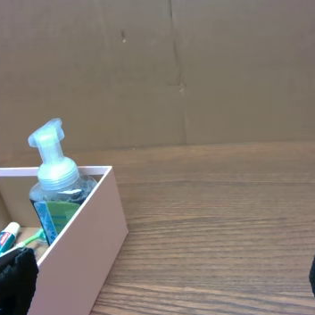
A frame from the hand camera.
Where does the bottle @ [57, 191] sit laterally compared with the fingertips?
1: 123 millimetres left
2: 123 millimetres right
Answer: 1
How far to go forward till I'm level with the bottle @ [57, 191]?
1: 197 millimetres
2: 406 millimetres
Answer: 1
